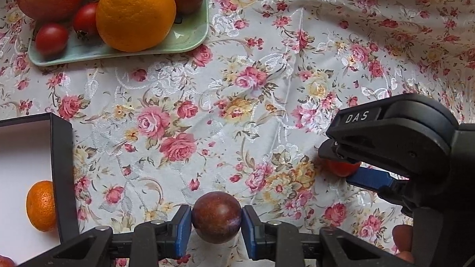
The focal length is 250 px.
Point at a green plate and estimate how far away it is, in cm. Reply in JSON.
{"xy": [186, 34], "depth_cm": 21.4}
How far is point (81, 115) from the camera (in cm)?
19.3
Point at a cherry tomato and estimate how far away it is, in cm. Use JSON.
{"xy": [51, 39], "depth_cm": 17.4}
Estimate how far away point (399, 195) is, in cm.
15.1
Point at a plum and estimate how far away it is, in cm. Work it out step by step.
Pixel: (216, 213)
Endpoints: (215, 243), (218, 191)
Span in pixels = √((218 - 215)² + (243 - 191)²) = 52 px
Physical span ≈ 3.0 cm
Distance from the camera = focal length × physical span / span in pixels = 250 × 3.0 / 52 = 14.4 cm
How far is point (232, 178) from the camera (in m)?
0.204
